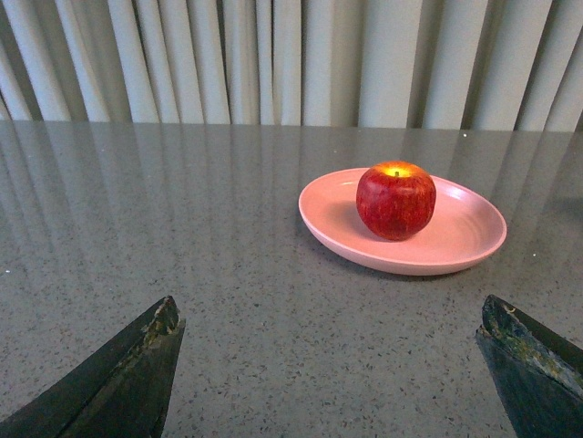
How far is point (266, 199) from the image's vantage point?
0.432m

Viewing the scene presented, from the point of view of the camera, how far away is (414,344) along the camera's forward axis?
241 millimetres

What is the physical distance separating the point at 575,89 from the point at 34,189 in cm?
90.2

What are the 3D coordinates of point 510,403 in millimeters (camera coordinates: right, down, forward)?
(53, 43, 87)

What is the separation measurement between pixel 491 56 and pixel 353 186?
46.4 cm

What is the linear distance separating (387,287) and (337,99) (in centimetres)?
51.1

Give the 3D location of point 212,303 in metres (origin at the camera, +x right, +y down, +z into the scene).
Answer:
(-0.059, 0.059, 0.273)

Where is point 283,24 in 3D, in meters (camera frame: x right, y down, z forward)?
(-0.013, -0.345, 0.623)

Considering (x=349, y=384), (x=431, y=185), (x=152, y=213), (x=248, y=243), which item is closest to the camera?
(x=349, y=384)

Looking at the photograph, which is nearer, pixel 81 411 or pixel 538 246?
pixel 81 411

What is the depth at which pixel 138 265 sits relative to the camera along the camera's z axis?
1.028 ft

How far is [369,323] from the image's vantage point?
0.843 ft

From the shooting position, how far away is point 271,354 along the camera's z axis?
23.2 cm

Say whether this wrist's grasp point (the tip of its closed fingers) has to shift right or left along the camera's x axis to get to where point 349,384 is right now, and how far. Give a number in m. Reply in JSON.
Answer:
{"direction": "right", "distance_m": 0.026}

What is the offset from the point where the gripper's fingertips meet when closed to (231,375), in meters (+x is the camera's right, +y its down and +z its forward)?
(-0.044, 0.069, 0.116)

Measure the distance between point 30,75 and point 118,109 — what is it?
0.532 feet

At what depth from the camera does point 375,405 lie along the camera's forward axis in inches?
7.95

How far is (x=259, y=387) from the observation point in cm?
21.1

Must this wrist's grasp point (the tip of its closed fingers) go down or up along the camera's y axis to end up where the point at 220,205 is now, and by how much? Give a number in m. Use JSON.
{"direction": "up", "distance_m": 0.042}

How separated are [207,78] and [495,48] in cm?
53.1

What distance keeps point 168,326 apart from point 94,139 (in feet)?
2.126

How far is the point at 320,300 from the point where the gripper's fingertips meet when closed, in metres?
0.180

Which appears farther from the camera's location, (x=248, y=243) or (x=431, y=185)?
(x=248, y=243)

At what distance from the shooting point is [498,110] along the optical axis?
69.3 cm

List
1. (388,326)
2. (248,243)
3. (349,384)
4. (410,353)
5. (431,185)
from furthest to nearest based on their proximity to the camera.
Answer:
1. (248,243)
2. (431,185)
3. (388,326)
4. (410,353)
5. (349,384)

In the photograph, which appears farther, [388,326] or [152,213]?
[152,213]

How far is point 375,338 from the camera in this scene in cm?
24.4
